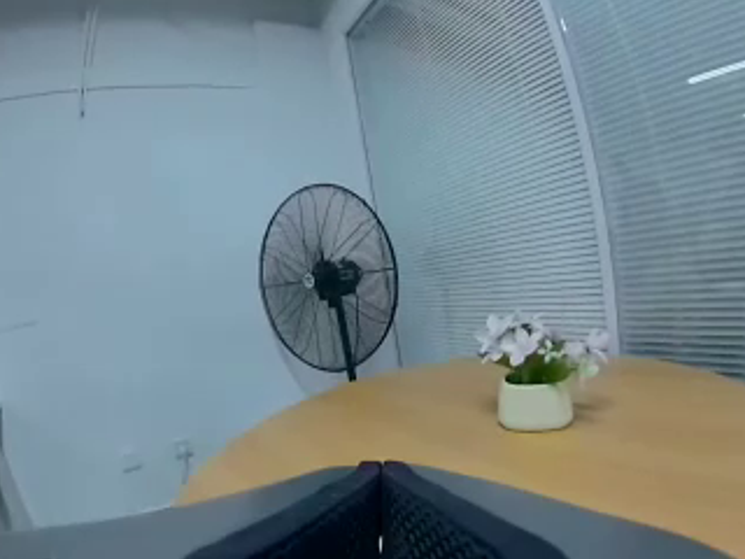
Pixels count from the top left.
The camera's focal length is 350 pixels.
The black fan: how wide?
about 2 ft

